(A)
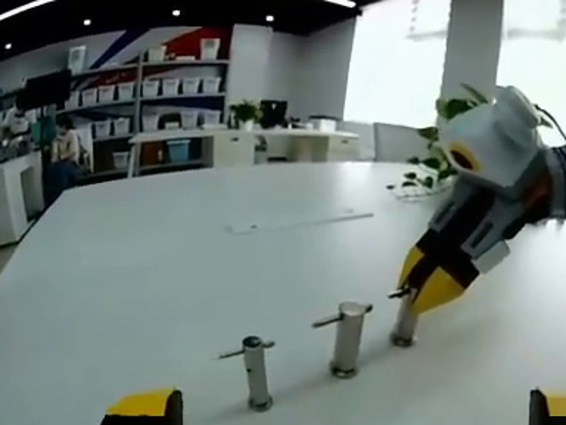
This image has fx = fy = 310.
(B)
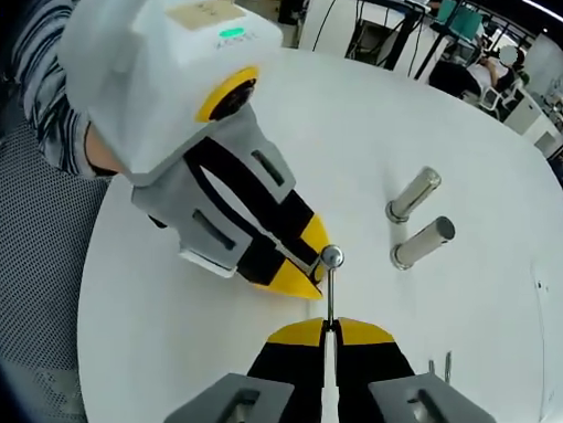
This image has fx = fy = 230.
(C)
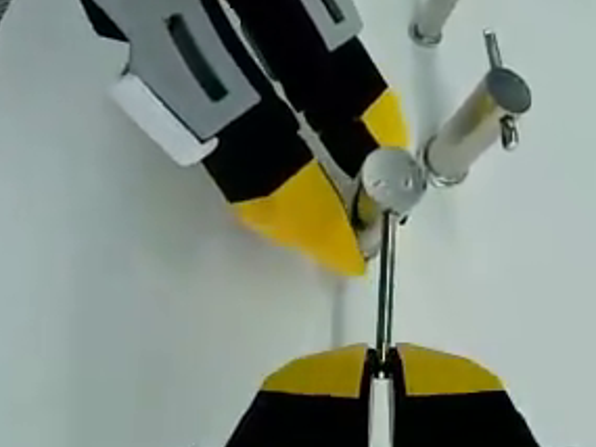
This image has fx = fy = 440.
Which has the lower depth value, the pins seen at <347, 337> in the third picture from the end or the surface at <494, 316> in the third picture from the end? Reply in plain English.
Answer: The pins seen at <347, 337> in the third picture from the end is nearer.
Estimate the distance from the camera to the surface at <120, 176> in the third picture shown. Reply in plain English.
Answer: I'd say 0.177 meters.
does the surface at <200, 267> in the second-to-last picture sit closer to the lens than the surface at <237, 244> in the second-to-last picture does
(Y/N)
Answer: N
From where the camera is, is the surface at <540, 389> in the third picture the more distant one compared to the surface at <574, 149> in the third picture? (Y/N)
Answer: N
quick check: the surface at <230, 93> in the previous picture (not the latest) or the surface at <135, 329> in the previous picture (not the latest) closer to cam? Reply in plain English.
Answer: The closer one is the surface at <230, 93> in the previous picture (not the latest).
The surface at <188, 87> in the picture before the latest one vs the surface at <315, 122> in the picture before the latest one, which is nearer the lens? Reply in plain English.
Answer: The surface at <188, 87> in the picture before the latest one is closer to the camera.
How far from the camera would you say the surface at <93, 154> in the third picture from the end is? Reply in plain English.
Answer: Depth: 4.457 meters.
